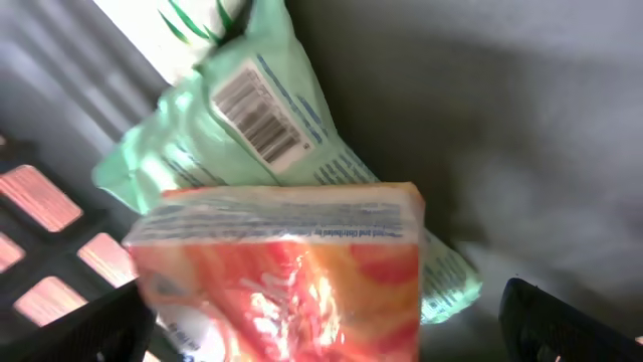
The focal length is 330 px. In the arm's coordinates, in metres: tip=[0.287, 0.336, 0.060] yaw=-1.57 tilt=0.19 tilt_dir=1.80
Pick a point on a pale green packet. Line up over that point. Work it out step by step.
Pale green packet: pixel (237, 131)
Spot straight below the gripper: (319, 297)
Gap right in the picture: about -0.026 m
Gap up in the picture: about 0.044 m
Picture right, in the arm's axes = (cos(yaw), sin(yaw)) = (cos(-1.57), sin(-1.57)) = (0.001, -1.000)
Picture up, in the arm's axes = (-sin(yaw), cos(yaw)) = (1.000, 0.001)
Move = gap right * picture right + gap up * picture up = -0.026 * (0.001, -1.000) + 0.044 * (1.000, 0.001) = (0.044, 0.026) m
New position = tip + move = (0.287, 0.336) + (0.044, 0.026) = (0.331, 0.362) m
Length of the move = sqrt(0.044^2 + 0.026^2) = 0.051 m
Lined up already (within 0.02 m)? 0.051 >= 0.02, so no
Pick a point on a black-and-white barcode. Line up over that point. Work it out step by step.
Black-and-white barcode: pixel (242, 100)
Spot straight below the gripper: (319, 297)
Gap right in the picture: about -0.025 m
Gap up in the picture: about 0.052 m
Picture right, in the arm's axes = (cos(yaw), sin(yaw)) = (cos(-1.57), sin(-1.57)) = (0.001, -1.000)
Picture up, in the arm's axes = (-sin(yaw), cos(yaw)) = (1.000, 0.001)
Move = gap right * picture right + gap up * picture up = -0.025 * (0.001, -1.000) + 0.052 * (1.000, 0.001) = (0.052, 0.025) m
New position = tip + move = (0.287, 0.336) + (0.052, 0.025) = (0.339, 0.361) m
Length of the move = sqrt(0.052^2 + 0.025^2) = 0.058 m
Lined up already (within 0.02 m)? 0.058 >= 0.02, so no
